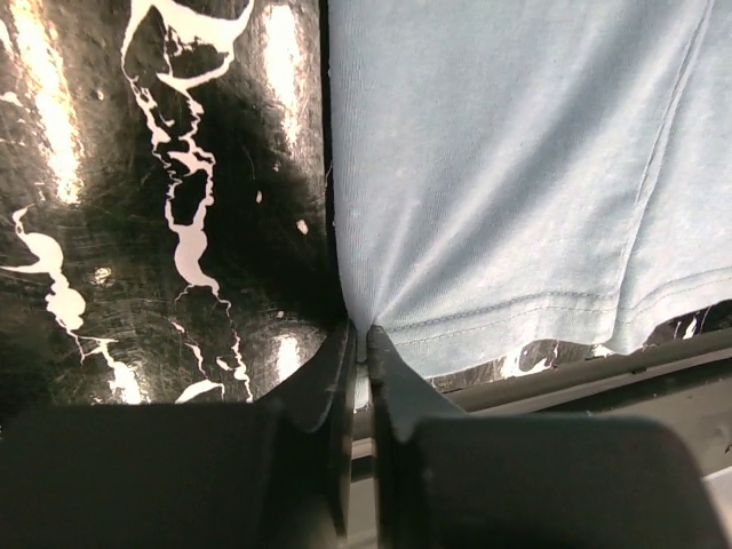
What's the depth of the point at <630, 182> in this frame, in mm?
158 mm or so.

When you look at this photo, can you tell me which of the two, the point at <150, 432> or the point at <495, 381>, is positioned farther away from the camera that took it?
I think the point at <495, 381>.

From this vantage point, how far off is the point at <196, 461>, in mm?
Its depth is about 34 mm.

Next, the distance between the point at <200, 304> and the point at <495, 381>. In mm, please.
Estimated: 133 mm.

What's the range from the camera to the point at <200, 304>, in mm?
128 mm or so.

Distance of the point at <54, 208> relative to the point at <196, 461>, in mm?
Straight line: 96 mm.

